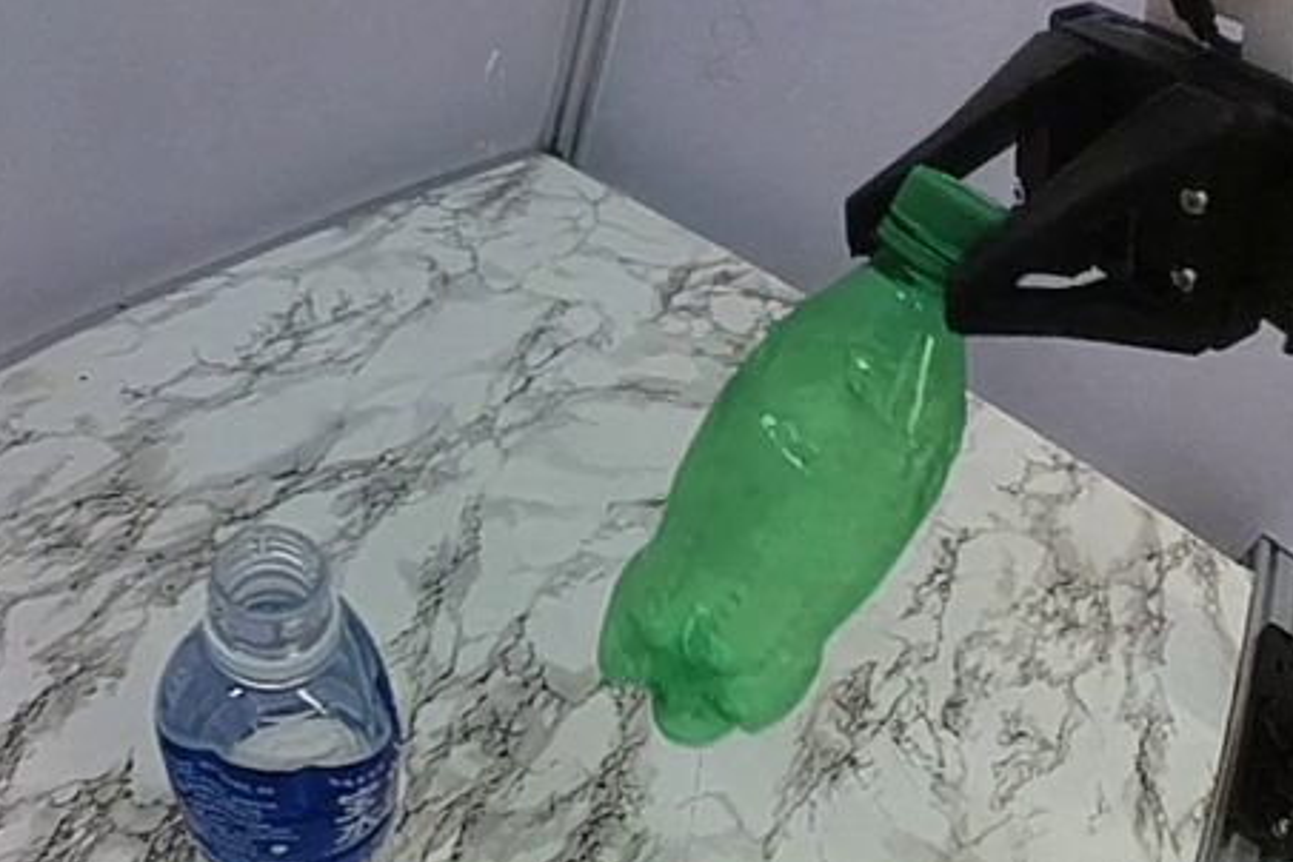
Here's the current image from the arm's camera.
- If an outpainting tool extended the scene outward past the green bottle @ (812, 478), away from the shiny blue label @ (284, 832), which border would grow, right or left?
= right
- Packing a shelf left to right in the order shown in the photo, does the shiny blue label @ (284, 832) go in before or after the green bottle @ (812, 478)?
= before
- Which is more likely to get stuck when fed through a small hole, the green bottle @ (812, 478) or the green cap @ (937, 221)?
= the green bottle
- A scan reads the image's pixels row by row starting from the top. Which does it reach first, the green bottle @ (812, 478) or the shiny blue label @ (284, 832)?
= the green bottle
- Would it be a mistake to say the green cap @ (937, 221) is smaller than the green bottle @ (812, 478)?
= no
